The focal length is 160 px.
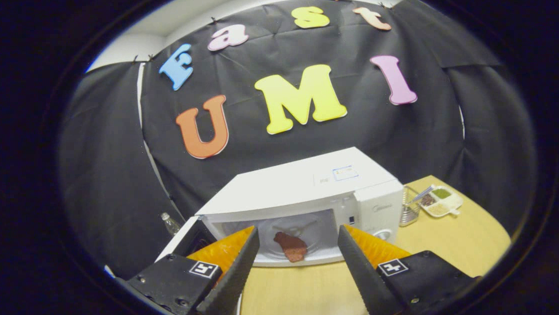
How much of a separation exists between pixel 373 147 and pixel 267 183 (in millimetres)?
529

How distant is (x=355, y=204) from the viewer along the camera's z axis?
231 mm

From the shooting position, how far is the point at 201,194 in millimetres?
803

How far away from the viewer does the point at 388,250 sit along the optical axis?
0.073 m

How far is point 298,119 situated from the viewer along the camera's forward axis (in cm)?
69.3

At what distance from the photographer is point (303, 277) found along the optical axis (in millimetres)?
293

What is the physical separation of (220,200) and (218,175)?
1.519 ft

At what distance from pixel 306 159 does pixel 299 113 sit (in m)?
0.287

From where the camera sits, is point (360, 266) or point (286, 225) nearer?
point (360, 266)

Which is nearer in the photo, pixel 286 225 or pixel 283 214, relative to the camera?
pixel 283 214

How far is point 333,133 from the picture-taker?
668mm

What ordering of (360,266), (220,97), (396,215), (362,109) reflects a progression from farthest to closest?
1. (220,97)
2. (362,109)
3. (396,215)
4. (360,266)

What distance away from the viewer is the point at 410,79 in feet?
1.613

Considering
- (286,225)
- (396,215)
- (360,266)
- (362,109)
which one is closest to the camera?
(360,266)

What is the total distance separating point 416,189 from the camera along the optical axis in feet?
1.512

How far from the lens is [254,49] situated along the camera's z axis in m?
0.630

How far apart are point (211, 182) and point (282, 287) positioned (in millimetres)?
676

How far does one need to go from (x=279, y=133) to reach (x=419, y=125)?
70.5 centimetres

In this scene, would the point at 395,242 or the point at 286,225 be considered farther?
the point at 286,225

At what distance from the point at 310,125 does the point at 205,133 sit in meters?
0.522

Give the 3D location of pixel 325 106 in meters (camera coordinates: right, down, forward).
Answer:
(0.199, -0.260, 0.657)

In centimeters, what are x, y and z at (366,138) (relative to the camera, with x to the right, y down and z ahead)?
(38.5, -9.9, 63.0)

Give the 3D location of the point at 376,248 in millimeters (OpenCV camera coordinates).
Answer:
(68, 73, 81)
